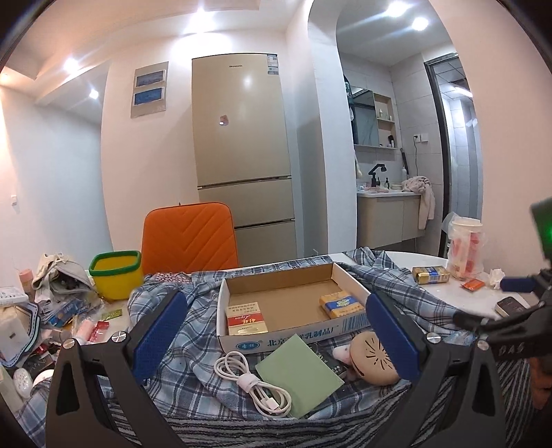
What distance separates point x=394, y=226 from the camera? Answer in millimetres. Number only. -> 1513
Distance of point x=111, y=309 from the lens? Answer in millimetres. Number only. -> 350
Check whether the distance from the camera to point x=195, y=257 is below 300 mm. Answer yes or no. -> No.
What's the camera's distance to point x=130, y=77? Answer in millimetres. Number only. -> 1143
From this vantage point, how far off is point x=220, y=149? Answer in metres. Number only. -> 1.045
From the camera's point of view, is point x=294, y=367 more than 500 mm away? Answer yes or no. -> No.
